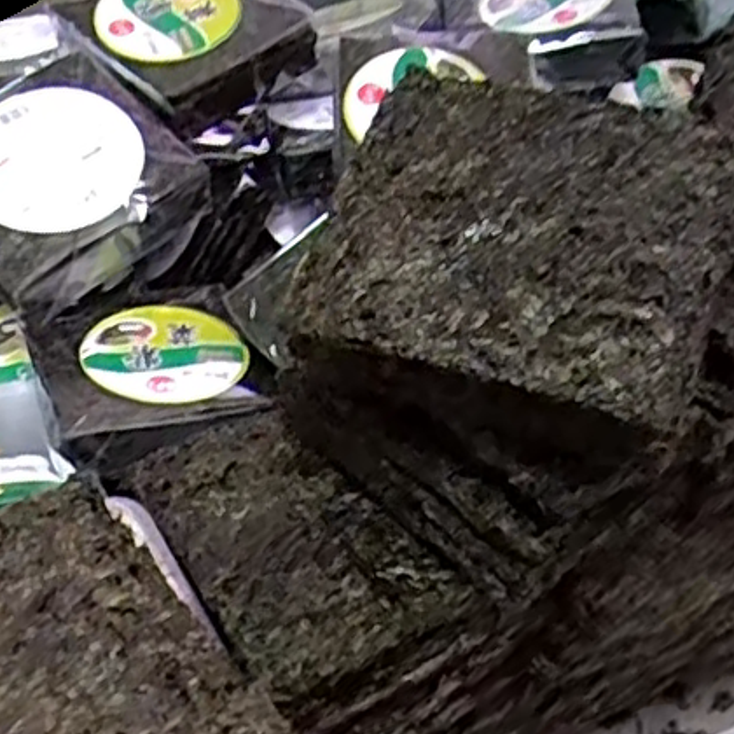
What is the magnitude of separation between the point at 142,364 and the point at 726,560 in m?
0.475

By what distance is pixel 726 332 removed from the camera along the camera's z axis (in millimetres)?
545

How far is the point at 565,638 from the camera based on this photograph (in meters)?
0.600

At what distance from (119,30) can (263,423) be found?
1.676 ft

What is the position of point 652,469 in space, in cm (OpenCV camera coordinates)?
(14.3, 5.1, 50.4)

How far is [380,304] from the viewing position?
1.646 ft

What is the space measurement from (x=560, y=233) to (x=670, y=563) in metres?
0.250

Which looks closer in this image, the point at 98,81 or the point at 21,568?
the point at 21,568

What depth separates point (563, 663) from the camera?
1.997 feet

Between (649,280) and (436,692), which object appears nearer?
(649,280)

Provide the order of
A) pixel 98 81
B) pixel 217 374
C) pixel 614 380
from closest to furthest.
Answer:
pixel 614 380 → pixel 217 374 → pixel 98 81

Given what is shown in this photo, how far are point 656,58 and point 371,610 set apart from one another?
3.179 ft

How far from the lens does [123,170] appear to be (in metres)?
0.878

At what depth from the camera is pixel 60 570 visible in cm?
39.3

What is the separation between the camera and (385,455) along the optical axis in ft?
1.865

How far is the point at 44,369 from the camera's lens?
81.4 centimetres

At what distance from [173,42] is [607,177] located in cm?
57.3

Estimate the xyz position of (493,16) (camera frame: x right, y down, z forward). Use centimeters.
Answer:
(14.0, -38.9, 111.4)

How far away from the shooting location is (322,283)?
51.7cm

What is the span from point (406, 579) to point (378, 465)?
0.067 metres

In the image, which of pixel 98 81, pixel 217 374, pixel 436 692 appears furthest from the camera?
pixel 98 81

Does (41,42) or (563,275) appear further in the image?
(41,42)

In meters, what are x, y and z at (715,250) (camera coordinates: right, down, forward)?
(0.169, -0.056, 0.489)
